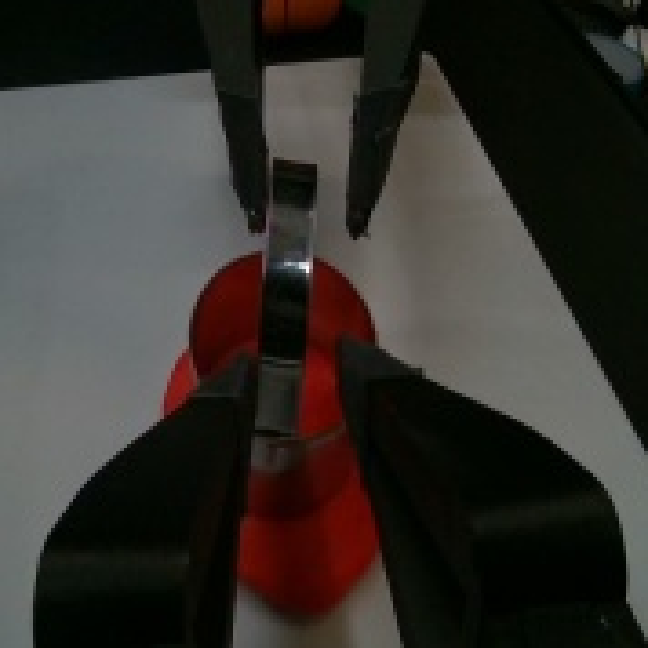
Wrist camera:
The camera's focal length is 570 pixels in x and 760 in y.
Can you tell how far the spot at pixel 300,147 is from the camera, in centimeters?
27.2 cm
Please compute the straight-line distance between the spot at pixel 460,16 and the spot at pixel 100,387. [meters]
0.278 m
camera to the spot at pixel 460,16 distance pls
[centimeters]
35.3 cm
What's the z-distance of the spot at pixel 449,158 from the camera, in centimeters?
27.7 cm
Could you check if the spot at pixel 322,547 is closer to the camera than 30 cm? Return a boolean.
True
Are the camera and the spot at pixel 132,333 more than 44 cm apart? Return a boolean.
False
